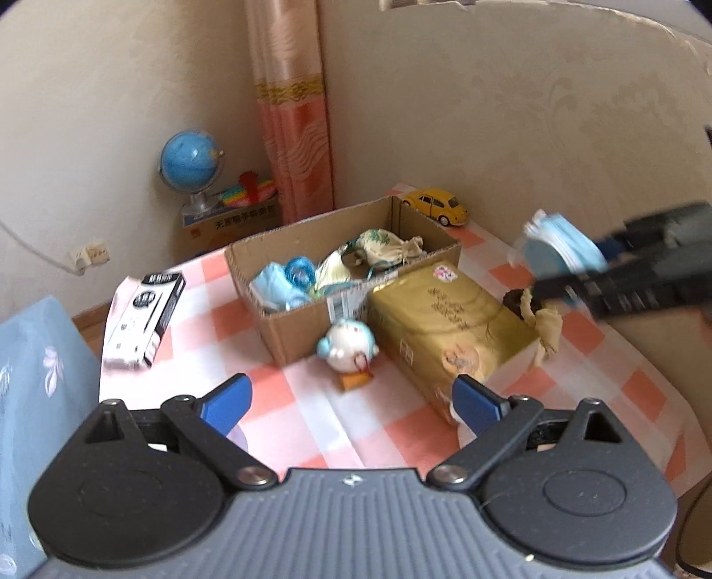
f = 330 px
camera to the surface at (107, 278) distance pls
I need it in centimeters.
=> about 109.5 centimeters
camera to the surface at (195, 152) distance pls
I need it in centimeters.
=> about 87.5 centimeters
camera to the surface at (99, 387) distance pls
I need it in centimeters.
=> about 68.6 centimeters
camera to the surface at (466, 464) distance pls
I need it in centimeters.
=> about 6.1 centimeters
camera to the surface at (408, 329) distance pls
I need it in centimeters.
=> about 26.7 centimeters
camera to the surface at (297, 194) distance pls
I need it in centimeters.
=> about 90.3 centimeters
